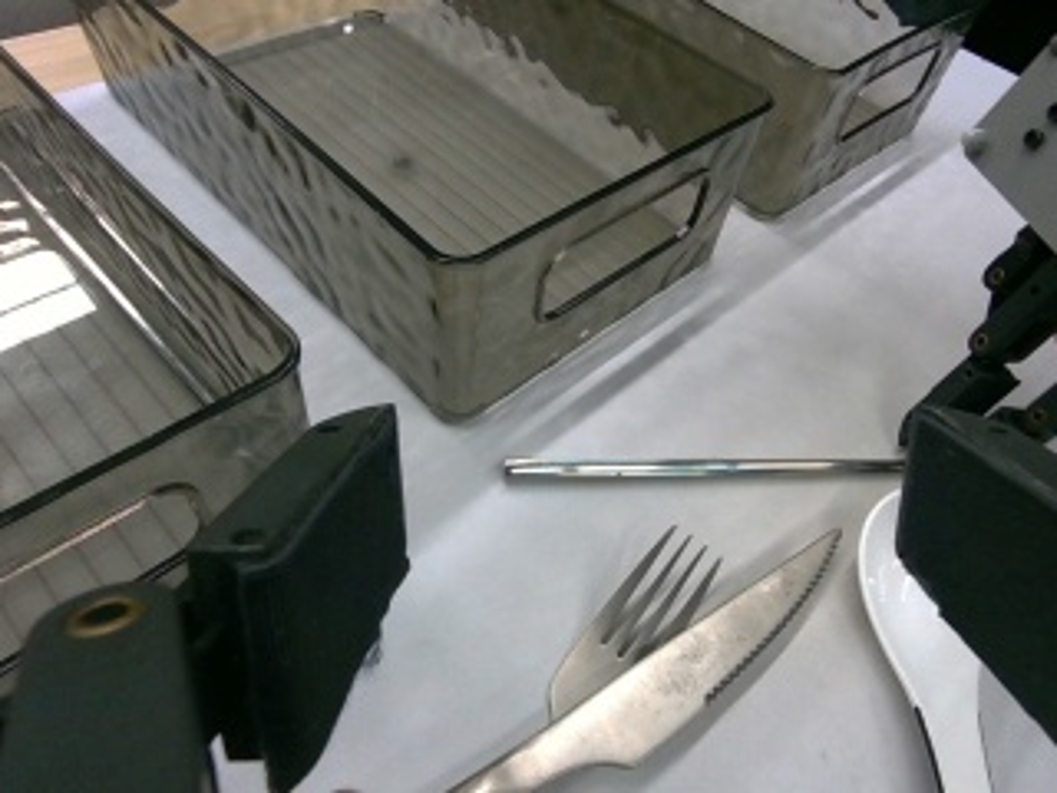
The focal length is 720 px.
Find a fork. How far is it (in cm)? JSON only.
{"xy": [622, 636], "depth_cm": 20.8}
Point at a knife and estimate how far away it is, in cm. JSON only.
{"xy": [658, 695], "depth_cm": 18.7}
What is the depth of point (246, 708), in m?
0.07
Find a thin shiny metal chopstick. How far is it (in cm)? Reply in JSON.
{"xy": [520, 467], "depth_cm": 23.9}
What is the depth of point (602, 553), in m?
0.23
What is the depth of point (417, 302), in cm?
20.9
